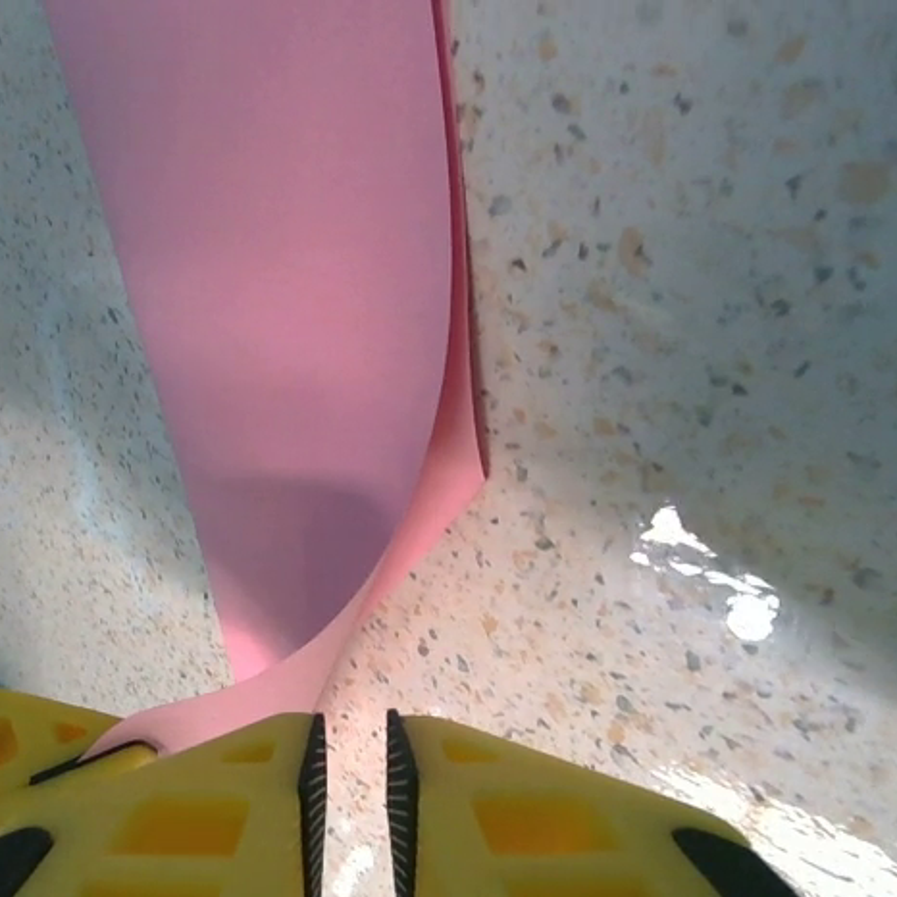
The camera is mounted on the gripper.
From the wrist camera's point of view, how high or low is the paper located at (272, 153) relative to the gripper's aim? Answer in centimetres.
up 6
what depth is the paper at
Answer in centimetres.
13
Is the paper sitting left or right of the fingertips?
left
